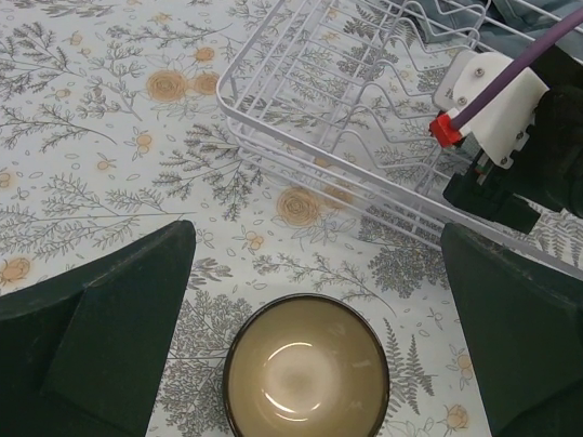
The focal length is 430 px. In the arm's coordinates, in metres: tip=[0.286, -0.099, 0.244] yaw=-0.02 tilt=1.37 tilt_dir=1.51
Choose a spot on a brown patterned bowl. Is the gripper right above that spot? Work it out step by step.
Brown patterned bowl: at (306, 363)
Where the gripper would land: (268, 319)
Error right in the image ≈ 0.037 m
Error up in the image ≈ -0.024 m
Image right, in the arm's axes = (cos(yaw), sin(yaw)) = (cos(-0.02), sin(-0.02)) = (1.000, -0.020)
Image up, in the arm's axes = (-sin(yaw), cos(yaw)) = (0.020, 1.000)
Move = error right × image right + error up × image up = 0.037 × (1.000, -0.020) + (-0.024) × (0.020, 1.000) = (0.037, -0.025) m
New position = tip + move = (0.286, -0.099) + (0.037, -0.025) = (0.323, -0.124) m
Length of the move = √(0.037² + (-0.025)²) = 0.045 m
Lined up (within 0.02 m)? 0.045 ≥ 0.02, so no
